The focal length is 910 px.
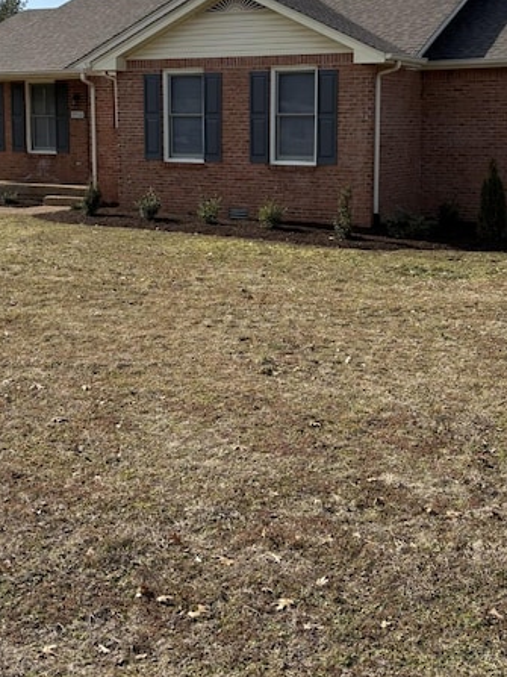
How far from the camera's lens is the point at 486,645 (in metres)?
3.66

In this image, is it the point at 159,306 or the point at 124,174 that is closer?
the point at 159,306

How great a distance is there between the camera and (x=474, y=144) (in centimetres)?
1497

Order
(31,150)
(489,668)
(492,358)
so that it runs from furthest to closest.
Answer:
1. (31,150)
2. (492,358)
3. (489,668)

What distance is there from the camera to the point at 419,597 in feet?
13.1

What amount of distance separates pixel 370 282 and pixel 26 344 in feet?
14.7

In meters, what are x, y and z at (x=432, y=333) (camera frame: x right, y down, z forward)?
(1.62, -0.05, 8.30)

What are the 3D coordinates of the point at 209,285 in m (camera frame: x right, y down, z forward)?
(-0.50, -0.62, 10.41)

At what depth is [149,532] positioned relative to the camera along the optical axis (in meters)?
4.52

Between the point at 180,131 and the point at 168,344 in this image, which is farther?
the point at 180,131

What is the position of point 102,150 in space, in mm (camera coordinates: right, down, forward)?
(-3056, -3782, 17941)

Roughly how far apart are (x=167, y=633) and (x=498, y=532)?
68.3 inches

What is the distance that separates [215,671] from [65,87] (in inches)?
680

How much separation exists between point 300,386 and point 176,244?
720cm

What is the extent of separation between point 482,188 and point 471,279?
11.9 feet

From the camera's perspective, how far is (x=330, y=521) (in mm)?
4631

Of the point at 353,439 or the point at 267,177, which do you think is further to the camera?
the point at 267,177

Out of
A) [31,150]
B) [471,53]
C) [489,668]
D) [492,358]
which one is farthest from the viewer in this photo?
[31,150]

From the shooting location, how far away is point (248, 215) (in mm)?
15233

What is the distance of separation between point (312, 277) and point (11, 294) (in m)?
3.52

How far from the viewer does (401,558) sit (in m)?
4.30

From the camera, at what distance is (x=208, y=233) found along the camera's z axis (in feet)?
47.8

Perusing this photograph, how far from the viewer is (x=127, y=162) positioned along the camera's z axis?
16.3 m
